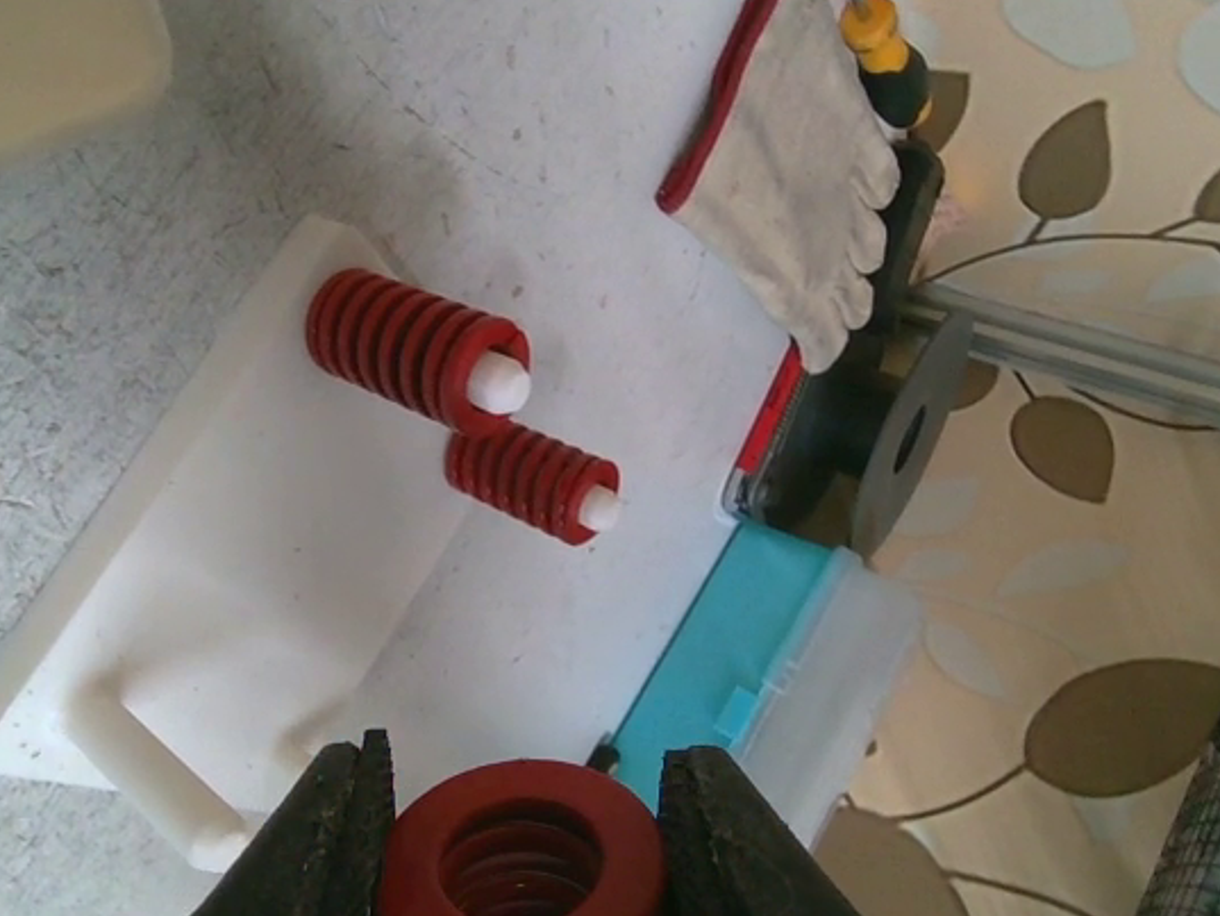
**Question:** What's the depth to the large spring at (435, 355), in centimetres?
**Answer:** 20.6 centimetres

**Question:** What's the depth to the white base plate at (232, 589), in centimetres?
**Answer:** 24.4 centimetres

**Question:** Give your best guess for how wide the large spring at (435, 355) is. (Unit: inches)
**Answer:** 1.1 inches

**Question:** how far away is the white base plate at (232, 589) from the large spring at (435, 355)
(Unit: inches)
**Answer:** 3.6 inches

